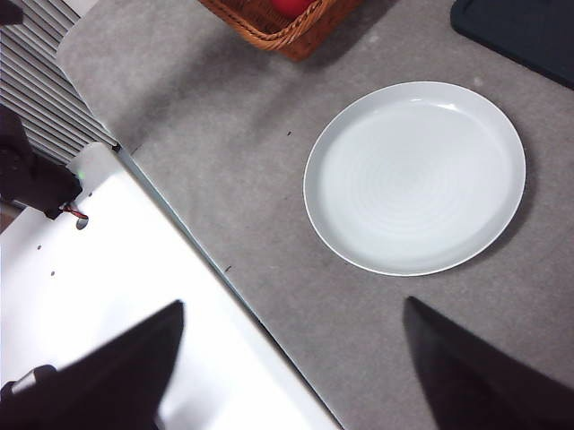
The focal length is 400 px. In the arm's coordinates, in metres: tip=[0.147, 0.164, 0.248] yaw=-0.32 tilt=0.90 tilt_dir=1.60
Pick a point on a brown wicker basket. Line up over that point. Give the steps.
Brown wicker basket: at (265, 38)
Spot straight below the gripper: (410, 372)
Offset right in the picture ≈ -0.093 m
Offset up in the picture ≈ 0.314 m
Picture right, in the arm's axes = (cos(yaw), sin(yaw)) = (cos(-0.32), sin(-0.32)) = (0.949, -0.315)
Picture up, in the arm's axes = (-sin(yaw), cos(yaw)) = (0.315, 0.949)
Move = offset right · picture right + offset up · picture up = -0.093 · (0.949, -0.315) + 0.314 · (0.315, 0.949) = (0.011, 0.327) m
New position = tip + move = (0.147, 0.164) + (0.011, 0.327) = (0.158, 0.491) m
Distance to move = √(0.011² + 0.327²) = 0.327 m
Already lined up (within 0.02 m)? 0.327 ≥ 0.02, so no
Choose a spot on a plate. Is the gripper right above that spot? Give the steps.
Plate: at (415, 174)
Spot straight below the gripper: (410, 372)
Offset right in the picture ≈ 0.027 m
Offset up in the picture ≈ 0.165 m
Picture right, in the arm's axes = (cos(yaw), sin(yaw)) = (cos(-0.32), sin(-0.32)) = (0.949, -0.315)
Picture up, in the arm's axes = (-sin(yaw), cos(yaw)) = (0.315, 0.949)
Move = offset right · picture right + offset up · picture up = 0.027 · (0.949, -0.315) + 0.165 · (0.315, 0.949) = (0.078, 0.148) m
New position = tip + move = (0.147, 0.164) + (0.078, 0.148) = (0.225, 0.312) m
Distance to move = √(0.078² + 0.148²) = 0.167 m
Lined up (within 0.02 m)? 0.167 ≥ 0.02, so no
